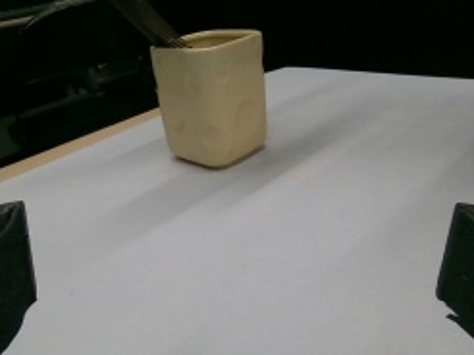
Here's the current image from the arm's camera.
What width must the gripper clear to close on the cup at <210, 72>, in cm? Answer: 9.7 cm.
